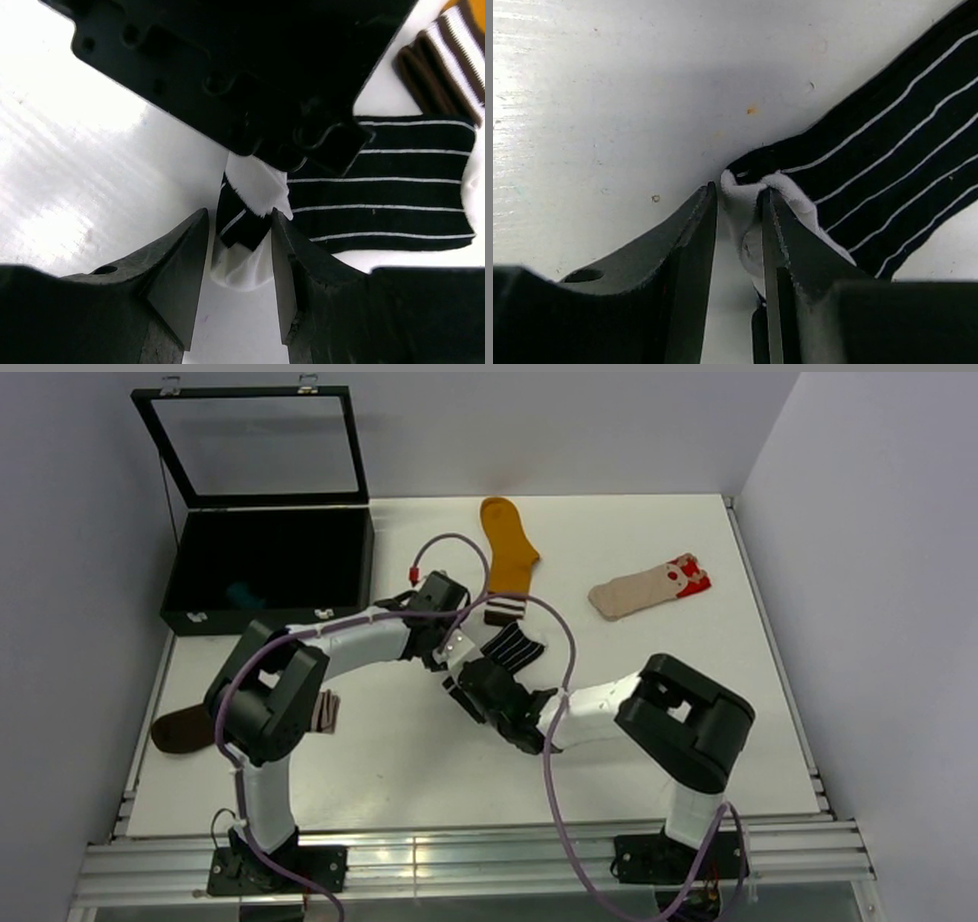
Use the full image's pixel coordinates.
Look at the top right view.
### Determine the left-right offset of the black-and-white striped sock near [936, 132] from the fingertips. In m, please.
About 0.072m to the right.

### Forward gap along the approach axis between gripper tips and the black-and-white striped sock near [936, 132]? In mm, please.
That'd be 24mm.

